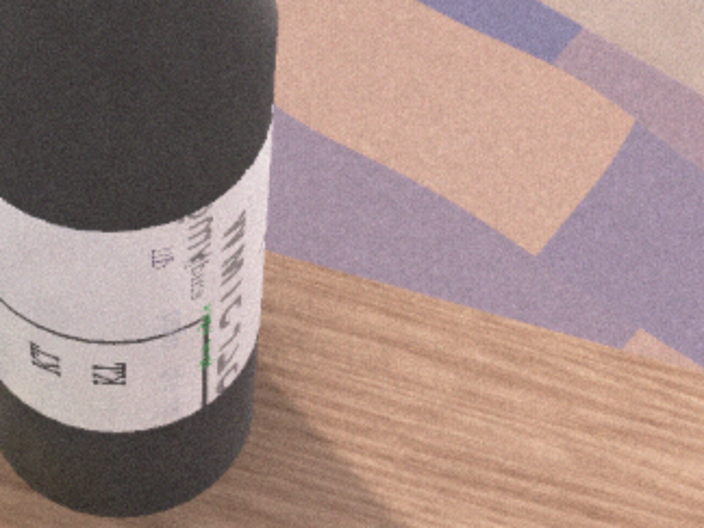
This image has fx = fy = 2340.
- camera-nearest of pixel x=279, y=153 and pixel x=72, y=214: Pixel x=72, y=214
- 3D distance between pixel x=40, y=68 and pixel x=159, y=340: 8.1 centimetres
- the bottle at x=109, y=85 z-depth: 38.5 centimetres
